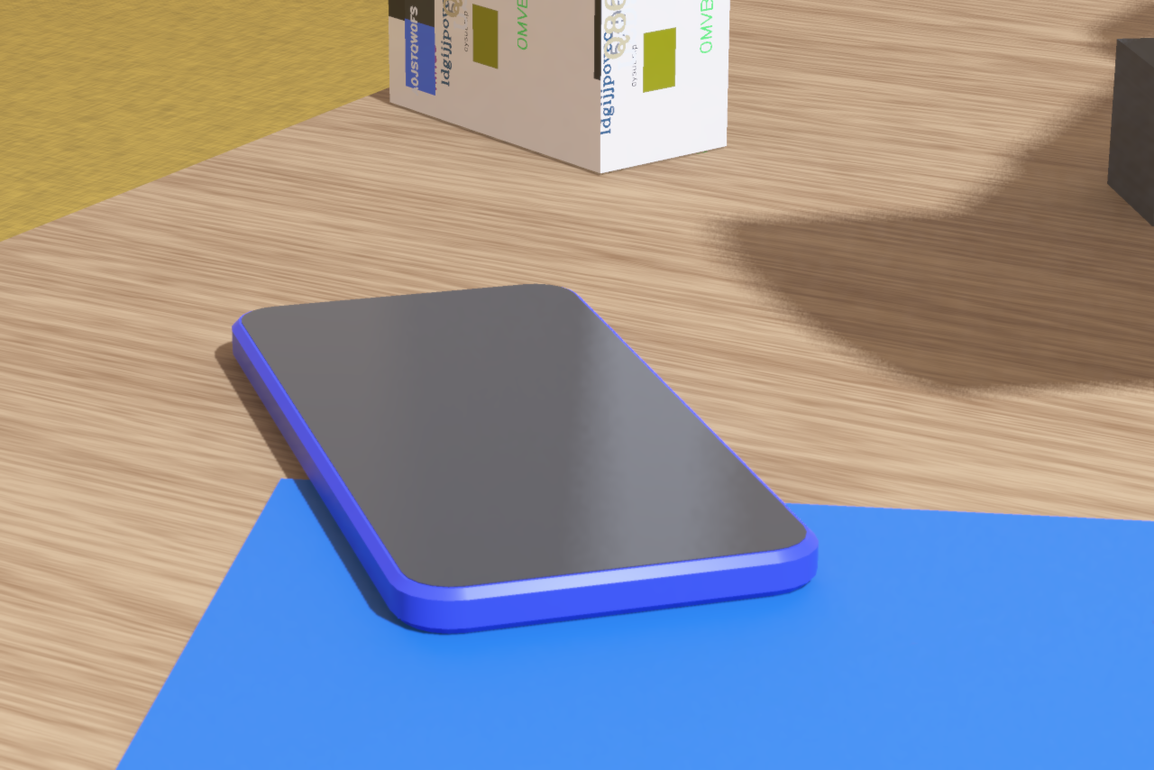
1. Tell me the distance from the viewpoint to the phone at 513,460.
554 mm
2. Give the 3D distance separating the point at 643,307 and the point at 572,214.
72 mm
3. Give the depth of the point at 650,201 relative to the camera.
744 mm
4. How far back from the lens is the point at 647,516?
529 mm
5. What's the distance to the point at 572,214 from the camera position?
733 mm
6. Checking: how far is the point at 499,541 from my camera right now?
518 mm
